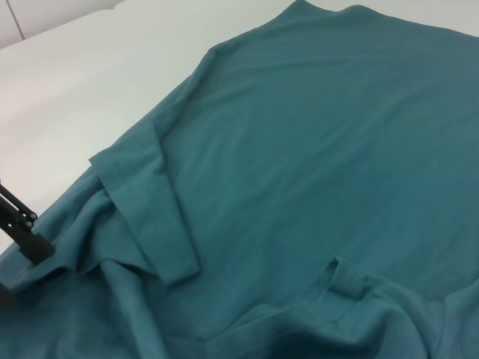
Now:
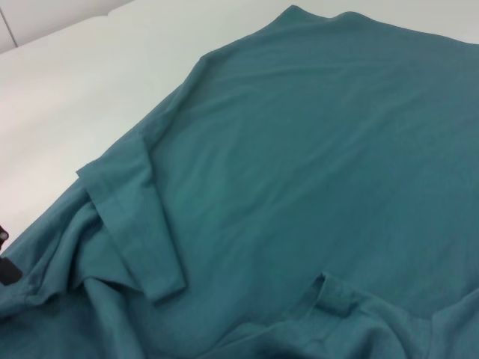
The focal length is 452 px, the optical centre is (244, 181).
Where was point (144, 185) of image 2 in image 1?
[157, 172]
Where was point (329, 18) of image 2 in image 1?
[336, 11]
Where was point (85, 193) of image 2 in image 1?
[98, 180]
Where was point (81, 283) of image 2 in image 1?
[97, 265]
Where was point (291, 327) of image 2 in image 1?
[306, 309]
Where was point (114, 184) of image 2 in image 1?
[127, 171]
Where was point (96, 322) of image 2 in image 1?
[113, 304]
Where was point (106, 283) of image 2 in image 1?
[124, 265]
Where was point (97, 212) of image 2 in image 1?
[110, 198]
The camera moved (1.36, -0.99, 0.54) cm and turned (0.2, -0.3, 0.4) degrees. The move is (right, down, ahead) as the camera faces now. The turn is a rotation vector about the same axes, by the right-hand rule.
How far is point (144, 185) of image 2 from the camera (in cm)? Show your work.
In image 1: (157, 172)
Lens distortion: small
With the camera's turn undone = (157, 172) rotated by (-0.2, 0.3, -0.4) degrees = (159, 174)
Disparity in x = 159 - 144 = 15 px
Pixels from centre = 159 - 244 = -85 px
Depth = (focal length * move right - pixels from centre * move ahead) / disparity = (452 * 1.36 - (-85) * 0.54) / 15 = (614.72 - (-45.9)) / 15 = 660.62 / 15 = 44.0 cm
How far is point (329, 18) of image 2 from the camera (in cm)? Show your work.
In image 1: (336, 11)
Lens distortion: small
With the camera's turn undone = (336, 11) rotated by (-0.2, 0.3, -0.4) degrees = (337, 12)
Disparity in x = 337 - 329 = 8 px, too small to triangulate
Depth ~ 73.1 cm
